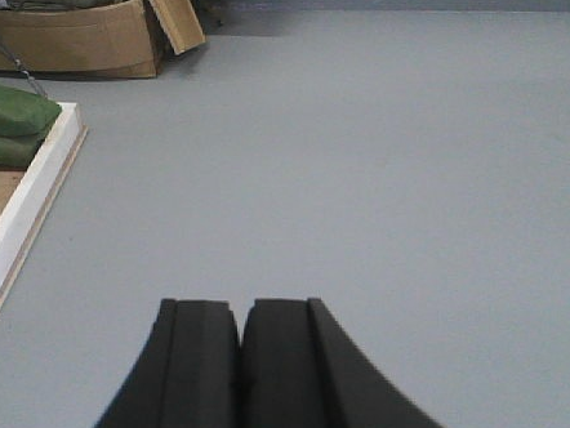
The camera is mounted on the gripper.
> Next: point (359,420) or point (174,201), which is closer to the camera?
Point (359,420).
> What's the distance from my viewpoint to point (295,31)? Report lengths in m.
About 2.28 m.
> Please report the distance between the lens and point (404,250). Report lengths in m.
About 1.44 m.
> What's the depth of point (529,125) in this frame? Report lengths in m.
About 1.82 m.
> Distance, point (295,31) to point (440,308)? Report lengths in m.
About 1.31 m.
